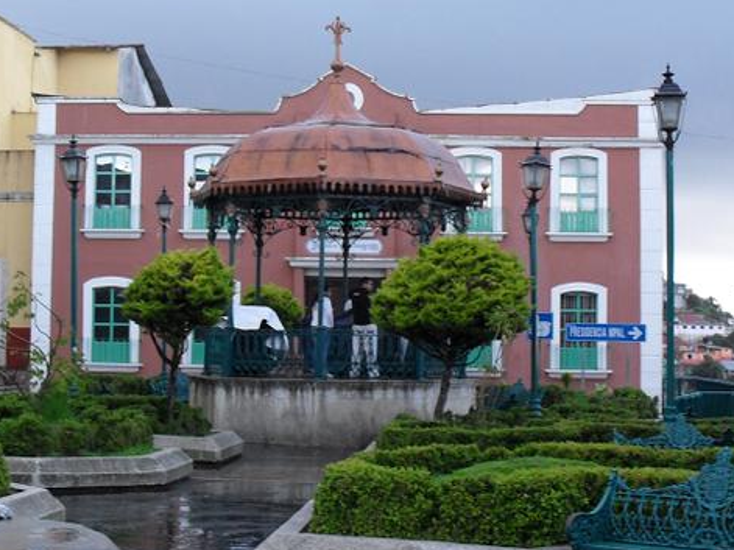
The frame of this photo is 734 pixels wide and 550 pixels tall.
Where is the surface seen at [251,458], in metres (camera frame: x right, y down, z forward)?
(-1.54, 2.45, 16.75)

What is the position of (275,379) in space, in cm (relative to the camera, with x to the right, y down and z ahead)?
(-138, 156, 1876)

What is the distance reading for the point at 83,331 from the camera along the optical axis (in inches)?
1219

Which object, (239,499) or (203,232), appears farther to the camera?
(203,232)

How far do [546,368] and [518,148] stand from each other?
538cm

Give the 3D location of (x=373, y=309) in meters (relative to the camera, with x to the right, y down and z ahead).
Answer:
(0.08, 0.45, 16.59)

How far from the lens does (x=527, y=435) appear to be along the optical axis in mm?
12449

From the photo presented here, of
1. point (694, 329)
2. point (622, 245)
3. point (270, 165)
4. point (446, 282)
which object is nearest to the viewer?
point (446, 282)

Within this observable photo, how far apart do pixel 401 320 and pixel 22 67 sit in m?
26.0

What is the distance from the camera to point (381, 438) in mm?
12772

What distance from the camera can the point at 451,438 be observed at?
12512mm

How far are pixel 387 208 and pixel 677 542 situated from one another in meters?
12.4

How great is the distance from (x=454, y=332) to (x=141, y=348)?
54.9 feet

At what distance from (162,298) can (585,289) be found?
1584 centimetres

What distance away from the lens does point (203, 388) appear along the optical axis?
19.5m

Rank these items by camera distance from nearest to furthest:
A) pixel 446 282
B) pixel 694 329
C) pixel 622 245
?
pixel 446 282
pixel 622 245
pixel 694 329

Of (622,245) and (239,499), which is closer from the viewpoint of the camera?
(239,499)

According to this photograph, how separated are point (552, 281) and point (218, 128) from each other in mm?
9098

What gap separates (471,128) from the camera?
3070cm

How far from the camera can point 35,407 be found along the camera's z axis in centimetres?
1493

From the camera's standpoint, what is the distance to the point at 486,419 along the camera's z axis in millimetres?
15600

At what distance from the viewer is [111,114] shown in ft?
103
